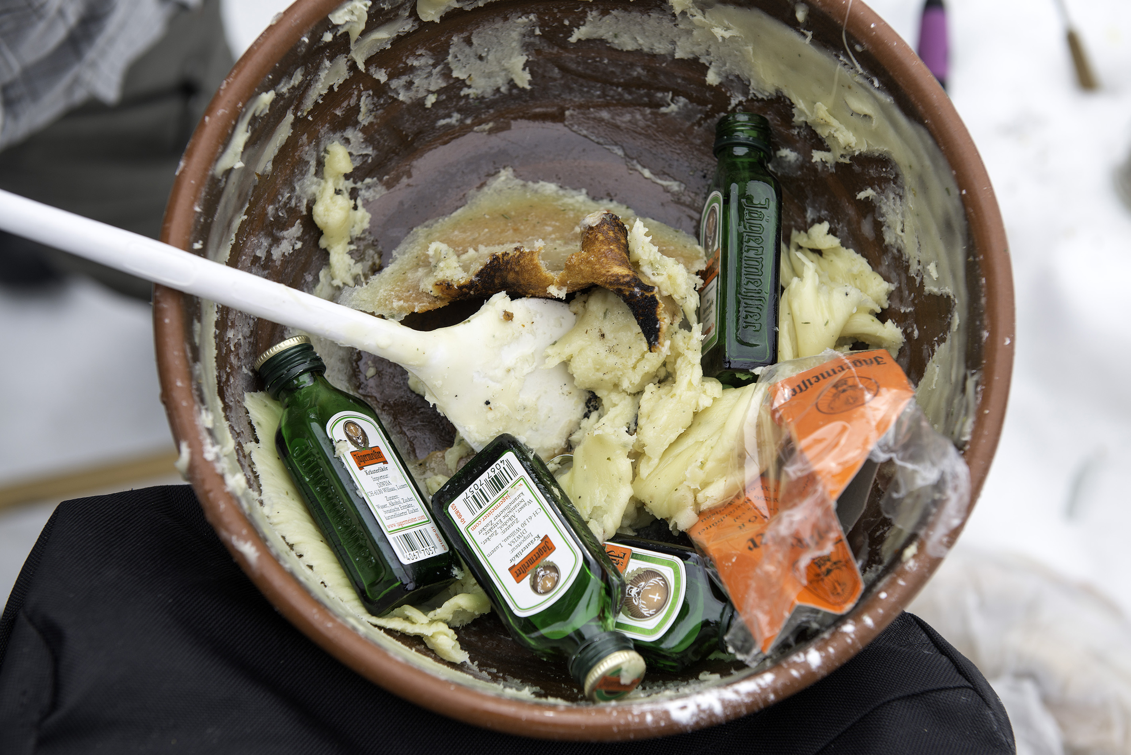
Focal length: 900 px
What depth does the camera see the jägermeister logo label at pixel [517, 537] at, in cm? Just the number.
26.1
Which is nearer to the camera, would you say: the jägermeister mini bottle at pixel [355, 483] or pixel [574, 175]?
jägermeister mini bottle at pixel [355, 483]
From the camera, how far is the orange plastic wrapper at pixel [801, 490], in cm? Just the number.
25.5
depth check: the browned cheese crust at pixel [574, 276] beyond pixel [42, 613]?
Yes
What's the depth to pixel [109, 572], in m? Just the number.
0.252
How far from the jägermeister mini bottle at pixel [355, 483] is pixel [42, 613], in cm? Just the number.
8.9
